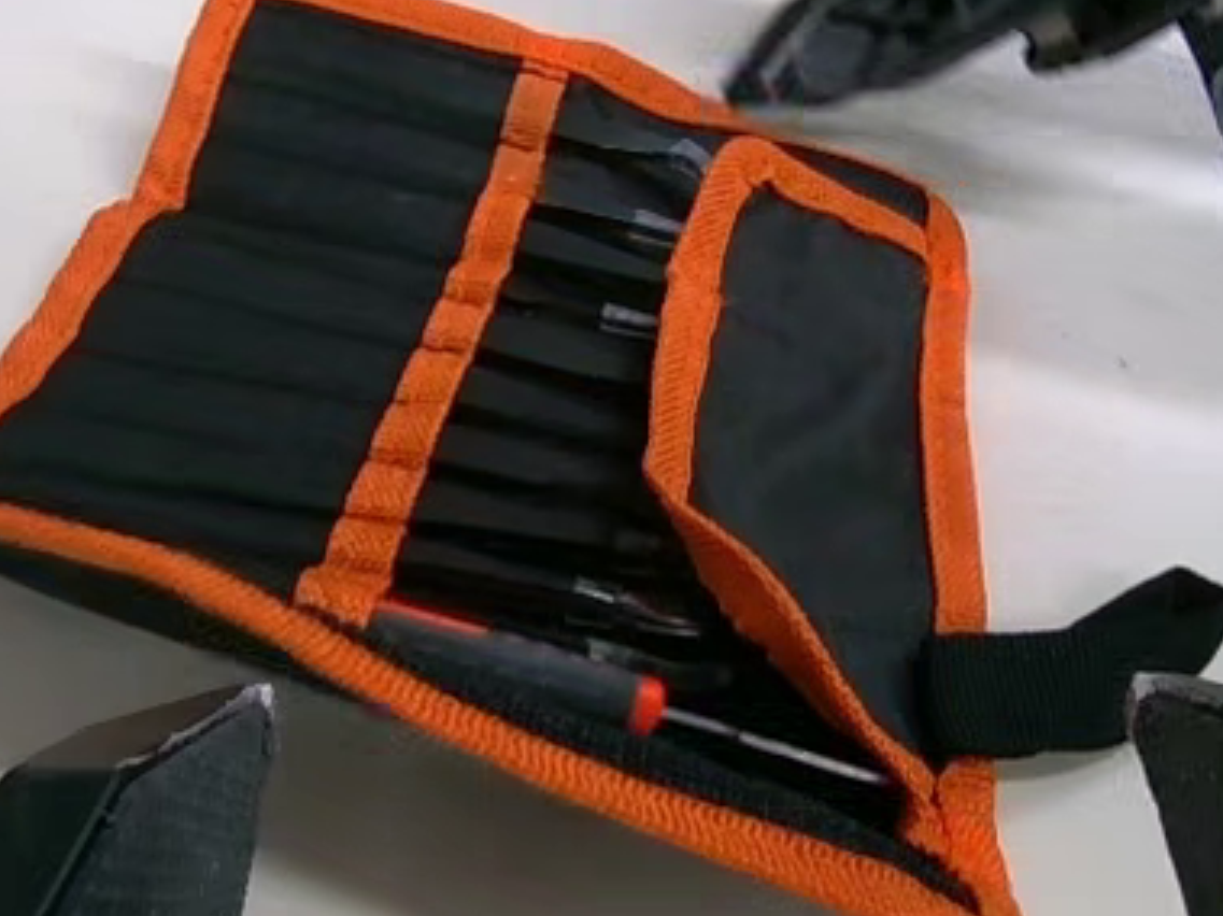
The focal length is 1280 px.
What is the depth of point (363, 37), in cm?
26.9
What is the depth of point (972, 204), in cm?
30.8
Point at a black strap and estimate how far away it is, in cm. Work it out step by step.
Pixel: (1066, 678)
Opposite edges: (1068, 628), (1101, 749)
Apparent size = sqrt((1101 - 1068)^2 + (749 - 628)^2) = 125 px
Physical size: about 1.9 cm
Depth = focal length * physical size / apparent size = 1280 * 1.9 / 125 = 19.5 cm
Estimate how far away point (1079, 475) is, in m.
0.24
